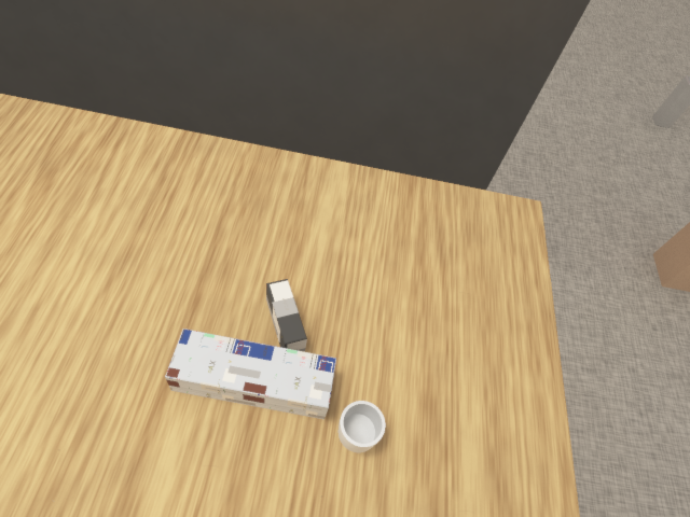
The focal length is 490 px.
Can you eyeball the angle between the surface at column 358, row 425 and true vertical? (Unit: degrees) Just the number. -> 90
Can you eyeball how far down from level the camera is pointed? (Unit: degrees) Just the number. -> 55
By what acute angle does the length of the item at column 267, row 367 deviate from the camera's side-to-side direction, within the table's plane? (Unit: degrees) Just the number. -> 8
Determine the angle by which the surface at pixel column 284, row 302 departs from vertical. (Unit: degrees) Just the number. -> 90
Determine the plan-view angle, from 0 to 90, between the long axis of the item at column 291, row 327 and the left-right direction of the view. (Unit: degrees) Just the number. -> 71
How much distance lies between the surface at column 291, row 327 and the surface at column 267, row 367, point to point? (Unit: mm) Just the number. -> 44
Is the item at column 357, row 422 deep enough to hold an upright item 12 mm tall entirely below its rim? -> yep
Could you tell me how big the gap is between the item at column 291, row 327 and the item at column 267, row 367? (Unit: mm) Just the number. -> 4
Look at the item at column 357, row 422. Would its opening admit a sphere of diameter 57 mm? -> nope
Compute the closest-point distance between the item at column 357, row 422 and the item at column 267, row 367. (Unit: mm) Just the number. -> 12
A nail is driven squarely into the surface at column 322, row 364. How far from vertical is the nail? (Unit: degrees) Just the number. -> 0
